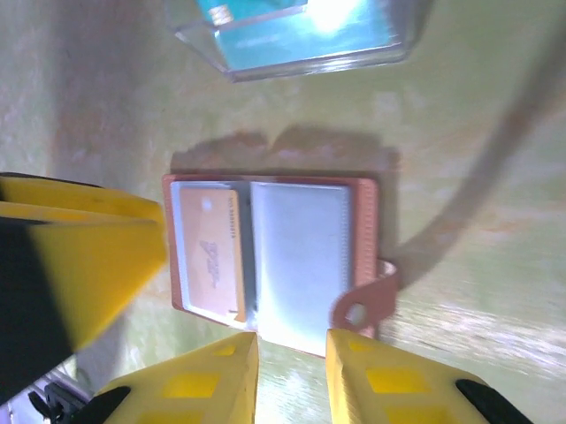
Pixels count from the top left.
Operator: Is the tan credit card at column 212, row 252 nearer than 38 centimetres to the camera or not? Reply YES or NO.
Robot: YES
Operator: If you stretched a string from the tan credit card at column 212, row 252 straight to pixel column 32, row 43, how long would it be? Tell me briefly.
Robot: Looks like 29.9 centimetres.
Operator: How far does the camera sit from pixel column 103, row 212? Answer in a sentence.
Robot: Its depth is about 14.4 centimetres.
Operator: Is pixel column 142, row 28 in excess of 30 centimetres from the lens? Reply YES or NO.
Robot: NO
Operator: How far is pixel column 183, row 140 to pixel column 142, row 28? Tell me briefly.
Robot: Close to 8.6 centimetres.
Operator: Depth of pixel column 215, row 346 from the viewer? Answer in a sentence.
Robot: It's 8.2 centimetres away.
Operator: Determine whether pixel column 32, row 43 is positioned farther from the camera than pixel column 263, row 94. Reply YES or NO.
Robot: YES
